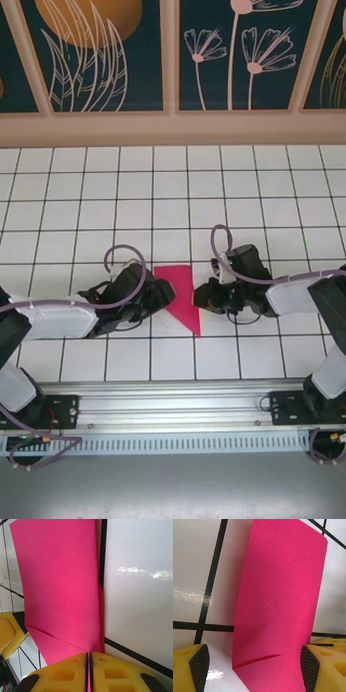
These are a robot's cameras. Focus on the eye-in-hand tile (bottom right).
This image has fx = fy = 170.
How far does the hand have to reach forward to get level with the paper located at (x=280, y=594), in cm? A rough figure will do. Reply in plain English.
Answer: The approach depth from the fingertips to the paper located at (x=280, y=594) is about 4 centimetres.
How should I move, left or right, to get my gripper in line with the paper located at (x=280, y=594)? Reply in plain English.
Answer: To center on the paper located at (x=280, y=594), the arm must translate right.
